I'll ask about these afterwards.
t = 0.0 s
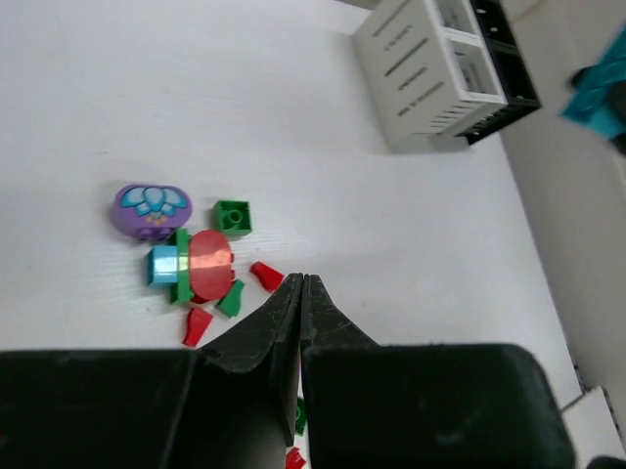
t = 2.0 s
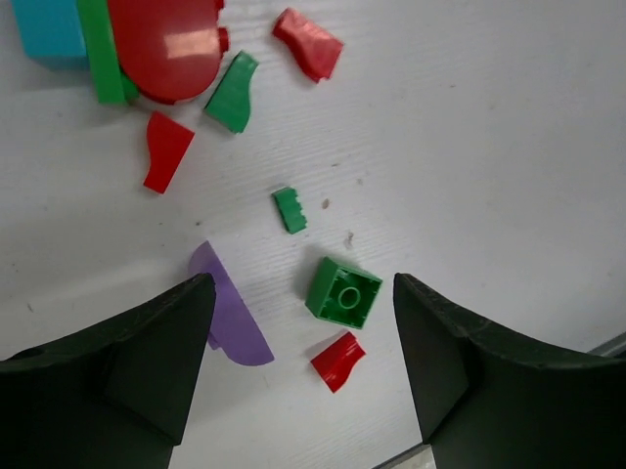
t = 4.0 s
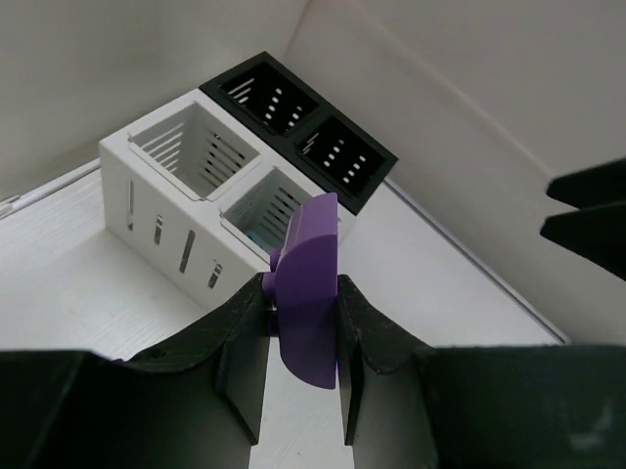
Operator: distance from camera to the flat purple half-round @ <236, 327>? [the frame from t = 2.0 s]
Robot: 0.184 m
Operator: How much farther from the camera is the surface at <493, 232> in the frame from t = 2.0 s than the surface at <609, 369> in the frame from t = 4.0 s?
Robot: 0.240 m
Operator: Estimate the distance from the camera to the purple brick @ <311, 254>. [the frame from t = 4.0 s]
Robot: 0.111 m
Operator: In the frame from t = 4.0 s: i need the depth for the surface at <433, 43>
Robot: 0.497 m
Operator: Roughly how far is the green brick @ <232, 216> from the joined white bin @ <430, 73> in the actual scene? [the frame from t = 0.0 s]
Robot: 0.313 m
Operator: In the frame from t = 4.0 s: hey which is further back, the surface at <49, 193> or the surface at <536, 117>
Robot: The surface at <536, 117>
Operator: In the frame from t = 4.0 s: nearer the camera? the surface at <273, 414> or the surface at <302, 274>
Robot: The surface at <302, 274>
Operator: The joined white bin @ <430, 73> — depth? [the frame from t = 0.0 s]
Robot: 0.483 m
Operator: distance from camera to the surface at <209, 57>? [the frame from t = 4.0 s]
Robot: 0.482 m
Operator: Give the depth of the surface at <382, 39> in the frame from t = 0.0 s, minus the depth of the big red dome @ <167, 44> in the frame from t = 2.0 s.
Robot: 0.390 m
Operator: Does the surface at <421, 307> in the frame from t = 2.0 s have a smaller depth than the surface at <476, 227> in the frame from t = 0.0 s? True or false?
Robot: True
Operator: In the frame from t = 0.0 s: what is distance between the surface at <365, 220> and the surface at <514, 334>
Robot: 0.330 m
